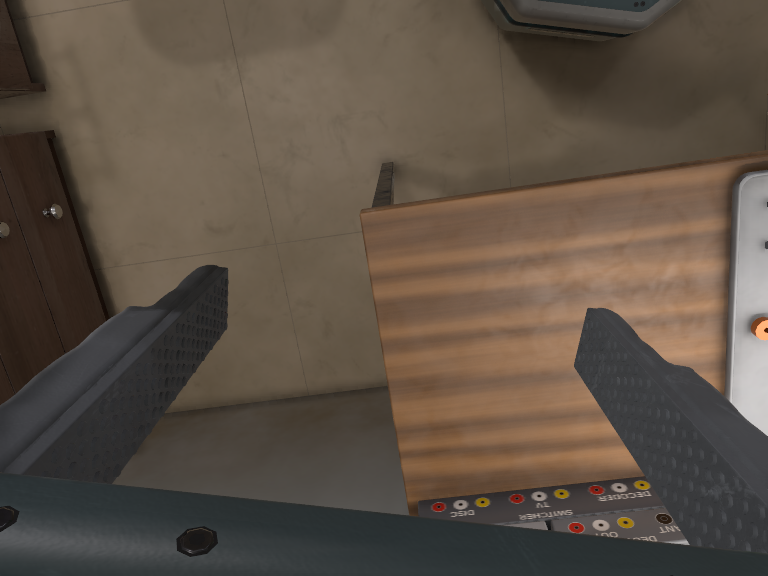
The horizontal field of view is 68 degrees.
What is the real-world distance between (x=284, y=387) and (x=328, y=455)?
13.23 inches

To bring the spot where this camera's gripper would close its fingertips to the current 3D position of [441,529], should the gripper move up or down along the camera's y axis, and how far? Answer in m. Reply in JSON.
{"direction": "down", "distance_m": 0.021}

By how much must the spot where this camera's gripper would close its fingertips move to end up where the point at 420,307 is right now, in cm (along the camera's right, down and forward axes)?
(3.6, 1.3, 47.7)

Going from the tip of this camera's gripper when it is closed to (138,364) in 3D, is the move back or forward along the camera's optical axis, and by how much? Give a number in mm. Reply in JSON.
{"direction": "back", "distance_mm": 75}

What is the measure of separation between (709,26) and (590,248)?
0.947 metres

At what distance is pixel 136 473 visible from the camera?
134.5 cm

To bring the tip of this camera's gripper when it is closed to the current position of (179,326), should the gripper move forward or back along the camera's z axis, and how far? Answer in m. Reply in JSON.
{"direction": "back", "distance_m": 0.052}

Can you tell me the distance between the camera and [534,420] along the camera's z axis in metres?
0.731

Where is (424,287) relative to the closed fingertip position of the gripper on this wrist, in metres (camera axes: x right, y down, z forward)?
(0.041, -0.011, 0.469)

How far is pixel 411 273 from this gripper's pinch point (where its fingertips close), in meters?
0.466

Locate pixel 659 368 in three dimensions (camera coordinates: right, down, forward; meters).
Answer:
(0.076, 0.022, 0.158)

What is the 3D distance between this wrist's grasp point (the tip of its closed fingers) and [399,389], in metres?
0.527

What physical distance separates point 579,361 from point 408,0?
125.0 centimetres

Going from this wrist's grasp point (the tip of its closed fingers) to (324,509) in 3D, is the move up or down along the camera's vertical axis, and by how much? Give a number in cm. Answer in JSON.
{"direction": "down", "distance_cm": 1.9}

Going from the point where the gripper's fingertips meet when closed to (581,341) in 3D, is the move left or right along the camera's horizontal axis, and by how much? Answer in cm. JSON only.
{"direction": "right", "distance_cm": 6.4}

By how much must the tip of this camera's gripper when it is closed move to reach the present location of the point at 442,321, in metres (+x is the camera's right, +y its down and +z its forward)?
(0.063, 0.030, 0.482)

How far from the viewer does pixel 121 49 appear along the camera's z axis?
1.311 meters

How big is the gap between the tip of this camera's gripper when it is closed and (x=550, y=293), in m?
0.505

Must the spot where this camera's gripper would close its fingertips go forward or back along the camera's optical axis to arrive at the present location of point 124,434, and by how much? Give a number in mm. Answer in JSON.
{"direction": "back", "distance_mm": 80}

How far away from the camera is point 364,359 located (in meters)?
1.546
